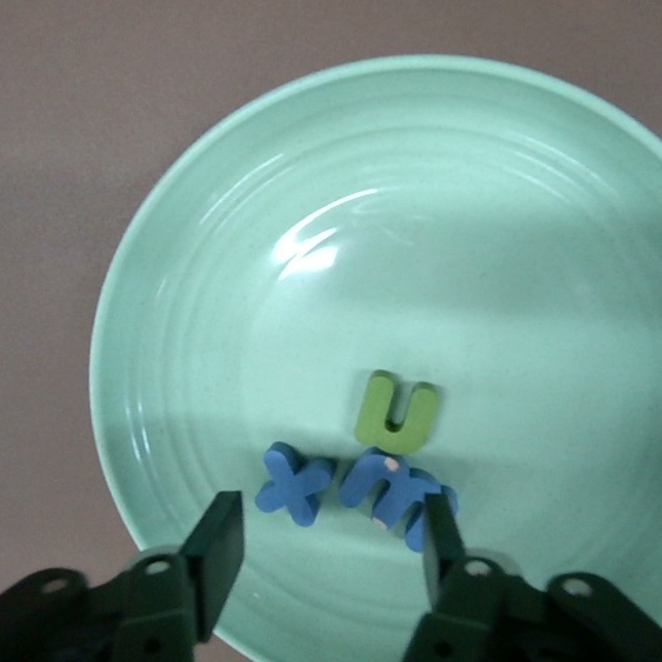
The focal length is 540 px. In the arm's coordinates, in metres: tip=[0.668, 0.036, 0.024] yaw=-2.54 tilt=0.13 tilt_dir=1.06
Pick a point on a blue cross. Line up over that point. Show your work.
Blue cross: at (295, 484)
Where the gripper would land: (342, 504)
Offset right in the picture ~ -0.015 m
Offset up in the picture ~ 0.009 m
Picture right, in the arm's axes = (cos(yaw), sin(yaw)) = (cos(-2.54), sin(-2.54)) = (-0.824, -0.566)
Picture up, in the arm's axes = (-sin(yaw), cos(yaw)) = (0.566, -0.824)
Move = offset right * picture right + offset up * picture up = -0.015 * (-0.824, -0.566) + 0.009 * (0.566, -0.824) = (0.017, 0.001) m
Goal = tip + move = (0.668, 0.036) + (0.017, 0.001) = (0.685, 0.037) m
Length of the move = sqrt(0.017**2 + 0.001**2) = 0.017 m
Lined up already (within 0.02 m)? 0.017 < 0.02, so yes
